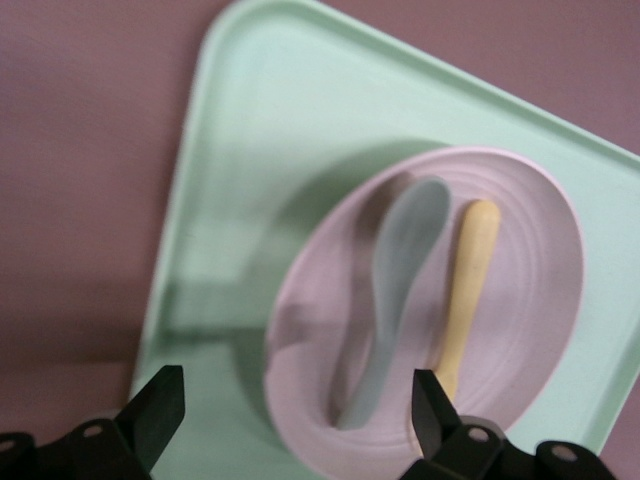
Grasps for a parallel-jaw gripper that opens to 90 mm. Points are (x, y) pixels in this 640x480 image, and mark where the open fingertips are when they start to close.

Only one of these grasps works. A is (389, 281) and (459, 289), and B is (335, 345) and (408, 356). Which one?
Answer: B

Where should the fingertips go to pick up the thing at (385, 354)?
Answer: [[340, 305], [411, 316]]

